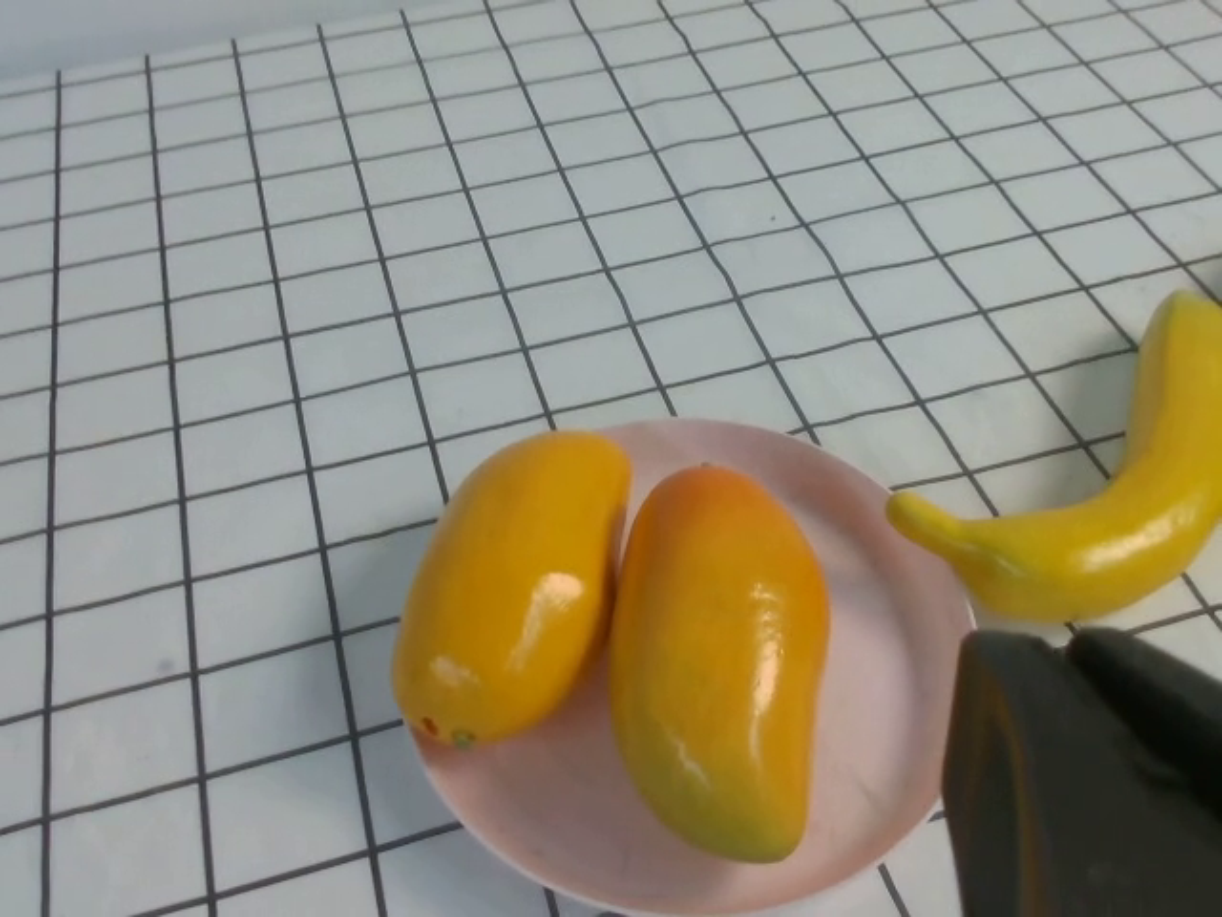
Question: Direction check: does moving the pink plate at pixel 548,801 to the short banana mean going left or right in the image?
Answer: Right

Question: Compared to the pink plate at pixel 548,801, is the fruit at pixel 718,625 down or up on screen?
Answer: Up

Question: Looking at the picture, would you say the fruit at pixel 718,625 is left or right of the short banana?
Answer: Left

Question: Compared to the pink plate at pixel 548,801, is the short banana down or up on screen?
Answer: Up

Question: Based on the image, is the fruit at pixel 718,625 less than 8 cm across?
Answer: Yes

